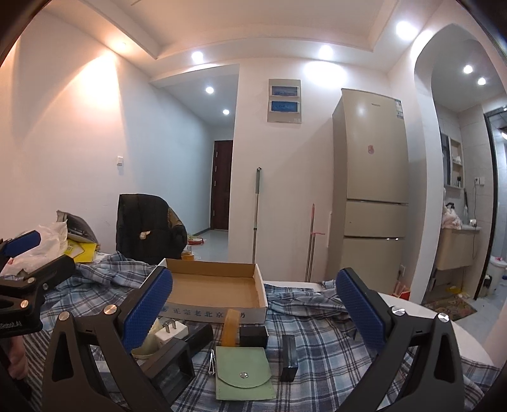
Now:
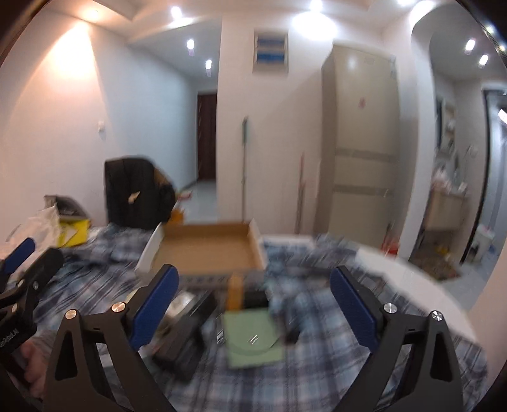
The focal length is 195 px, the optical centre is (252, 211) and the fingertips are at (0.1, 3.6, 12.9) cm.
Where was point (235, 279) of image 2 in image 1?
[232, 313]
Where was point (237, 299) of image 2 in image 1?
[232, 334]
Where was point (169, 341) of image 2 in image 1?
[152, 360]
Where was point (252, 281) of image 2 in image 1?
[251, 320]
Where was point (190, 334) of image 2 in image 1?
[177, 356]
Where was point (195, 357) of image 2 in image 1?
[181, 384]
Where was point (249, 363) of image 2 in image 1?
[237, 397]
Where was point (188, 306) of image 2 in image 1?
[182, 333]
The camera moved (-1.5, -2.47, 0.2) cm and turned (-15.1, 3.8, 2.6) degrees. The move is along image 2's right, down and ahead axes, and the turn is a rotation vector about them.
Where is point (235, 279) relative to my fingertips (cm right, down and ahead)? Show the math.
Match in image 1: (232, 313)
Lens distortion: too large to triangulate
Depth ≈ 27.8 cm
Right of the camera ≈ -2.5 cm
Down from the camera ≈ 10.2 cm
Offset = (right, down, depth) - fingertips = (-2.5, 10.2, 27.8) - (0.1, 3.6, 12.9) = (-2.6, 6.6, 14.9) cm
If I closed now, would that point be between the fingertips? no
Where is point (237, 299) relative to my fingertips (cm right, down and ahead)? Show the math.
Match in image 1: (232, 334)
Lens distortion: too large to triangulate
Depth ≈ 26.7 cm
Right of the camera ≈ -2.2 cm
Down from the camera ≈ 13.1 cm
Offset = (right, down, depth) - fingertips = (-2.2, 13.1, 26.7) - (0.1, 3.6, 12.9) = (-2.3, 9.5, 13.8) cm
If I closed now, would that point be between the fingertips? no
